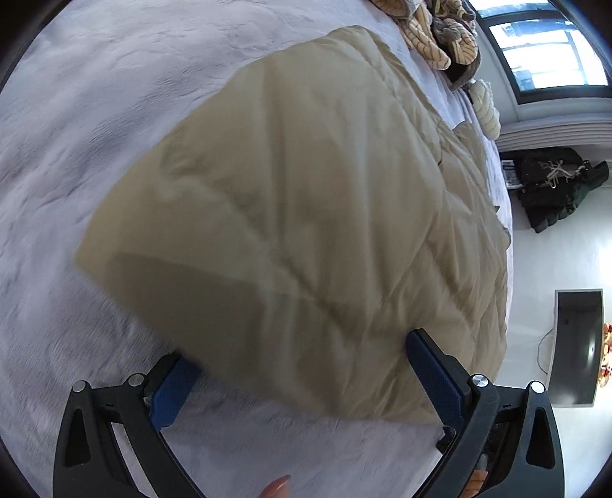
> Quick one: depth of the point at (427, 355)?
3.6 in
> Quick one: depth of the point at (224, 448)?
3.6 in
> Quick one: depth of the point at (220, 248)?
2.9 in
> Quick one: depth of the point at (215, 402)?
3.8 in
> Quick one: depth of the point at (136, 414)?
1.7 in
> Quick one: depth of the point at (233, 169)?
3.0 in
